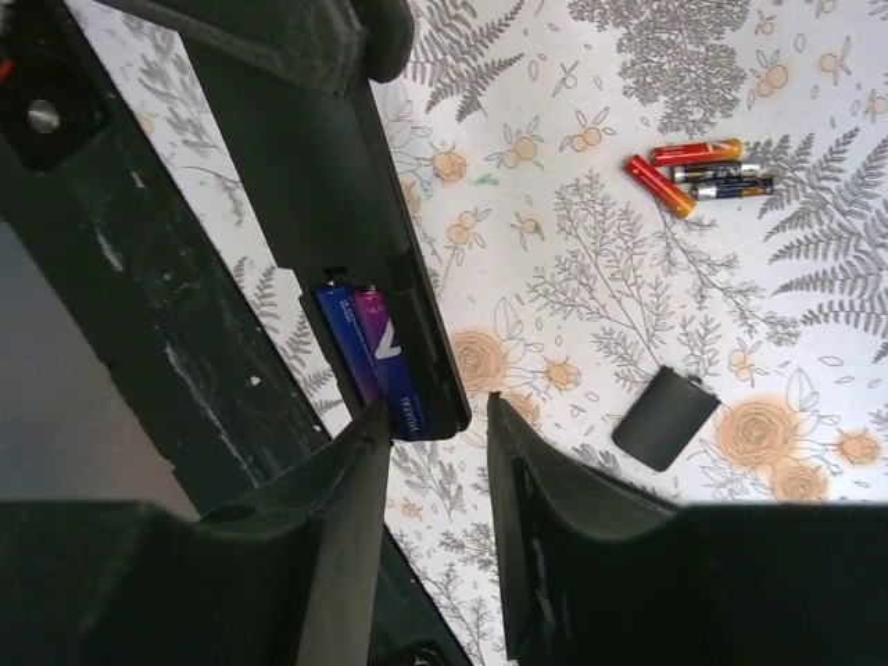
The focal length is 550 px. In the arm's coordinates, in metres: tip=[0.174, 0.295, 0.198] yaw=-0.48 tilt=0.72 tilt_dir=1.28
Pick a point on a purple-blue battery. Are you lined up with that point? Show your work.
Purple-blue battery: pixel (403, 396)
Where the gripper would land, going straight down: (439, 409)
Error right in the picture ≈ -0.009 m
Error up in the picture ≈ 0.006 m
Picture right, in the arm's axes = (cos(yaw), sin(yaw)) = (cos(-0.48), sin(-0.48)) = (0.887, -0.462)
Picture up, in the arm's axes = (-sin(yaw), cos(yaw)) = (0.462, 0.887)
Move = error right × picture right + error up × picture up = -0.009 × (0.887, -0.462) + 0.006 × (0.462, 0.887) = (-0.005, 0.009) m
Target = tip + move = (0.174, 0.295) + (-0.005, 0.009) = (0.169, 0.304) m
Length of the move = √((-0.005)² + 0.009²) = 0.010 m
Lined up (within 0.02 m)? 0.010 < 0.02, so yes
